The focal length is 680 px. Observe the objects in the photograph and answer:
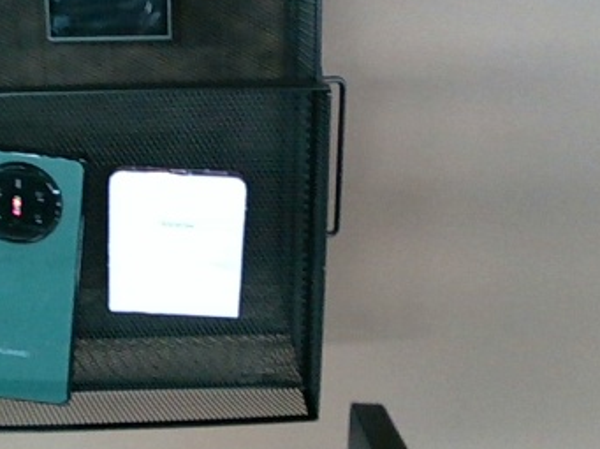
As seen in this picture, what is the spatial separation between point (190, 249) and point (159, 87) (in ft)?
0.30

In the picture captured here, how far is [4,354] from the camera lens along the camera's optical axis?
15.14 inches

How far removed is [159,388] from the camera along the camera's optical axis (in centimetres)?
42.6

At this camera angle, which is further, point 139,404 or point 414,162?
point 414,162

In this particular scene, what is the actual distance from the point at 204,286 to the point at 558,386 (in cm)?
37.8

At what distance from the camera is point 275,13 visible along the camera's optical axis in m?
0.47

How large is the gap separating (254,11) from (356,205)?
0.546ft

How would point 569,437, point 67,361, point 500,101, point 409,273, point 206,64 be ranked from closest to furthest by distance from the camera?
point 67,361
point 206,64
point 500,101
point 409,273
point 569,437

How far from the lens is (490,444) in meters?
0.64

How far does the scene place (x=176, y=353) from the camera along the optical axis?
46.4 centimetres

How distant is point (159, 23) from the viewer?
0.38 metres

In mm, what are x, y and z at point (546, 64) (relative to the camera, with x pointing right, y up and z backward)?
(177, 117, -516)

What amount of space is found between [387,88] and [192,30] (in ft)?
0.49

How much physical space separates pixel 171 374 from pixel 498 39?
327mm

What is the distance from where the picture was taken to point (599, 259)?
0.58 m

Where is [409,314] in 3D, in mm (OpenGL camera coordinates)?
(86, -72, -578)

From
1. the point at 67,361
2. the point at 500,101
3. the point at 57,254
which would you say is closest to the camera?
the point at 57,254

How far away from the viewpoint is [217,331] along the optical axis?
52.5cm

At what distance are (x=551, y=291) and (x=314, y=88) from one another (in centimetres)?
33.4

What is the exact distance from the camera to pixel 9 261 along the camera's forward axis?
0.36 metres

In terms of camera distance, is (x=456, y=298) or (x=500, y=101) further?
(x=456, y=298)

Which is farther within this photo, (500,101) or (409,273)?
(409,273)

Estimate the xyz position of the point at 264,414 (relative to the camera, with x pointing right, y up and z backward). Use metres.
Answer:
(-0.022, -0.113, -0.417)
